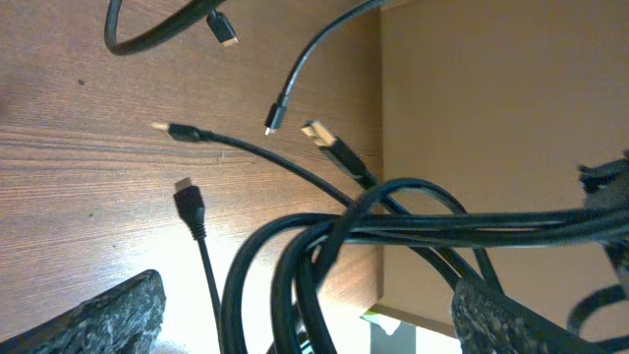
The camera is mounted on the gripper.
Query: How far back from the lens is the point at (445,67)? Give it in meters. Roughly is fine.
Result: The camera is 0.77 meters from the point at (445,67).
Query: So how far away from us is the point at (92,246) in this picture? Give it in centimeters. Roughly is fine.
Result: Approximately 32 centimeters.
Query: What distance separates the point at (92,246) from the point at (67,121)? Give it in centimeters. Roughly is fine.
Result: 12 centimeters
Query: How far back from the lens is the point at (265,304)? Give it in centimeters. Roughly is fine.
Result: Roughly 52 centimeters from the viewpoint.
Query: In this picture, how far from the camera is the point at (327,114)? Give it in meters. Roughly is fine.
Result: Estimated at 0.65 meters.
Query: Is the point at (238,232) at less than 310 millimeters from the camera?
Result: No.
